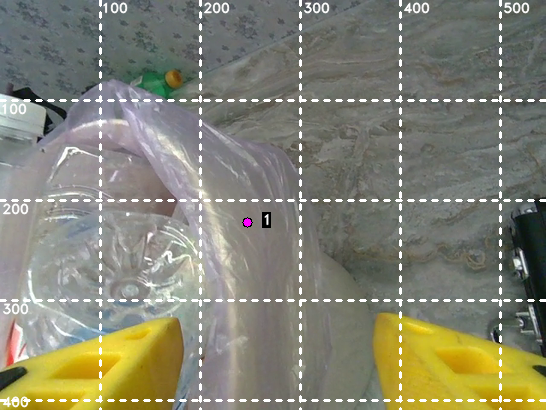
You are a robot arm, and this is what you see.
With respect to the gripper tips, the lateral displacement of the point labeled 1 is 0.01 m to the left.
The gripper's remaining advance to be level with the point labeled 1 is 0.05 m.
